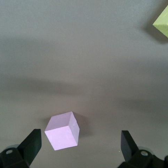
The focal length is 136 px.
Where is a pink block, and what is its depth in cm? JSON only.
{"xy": [62, 130], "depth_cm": 30.1}
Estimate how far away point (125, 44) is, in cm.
28.6
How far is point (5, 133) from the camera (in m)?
0.385
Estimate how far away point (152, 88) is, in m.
0.326
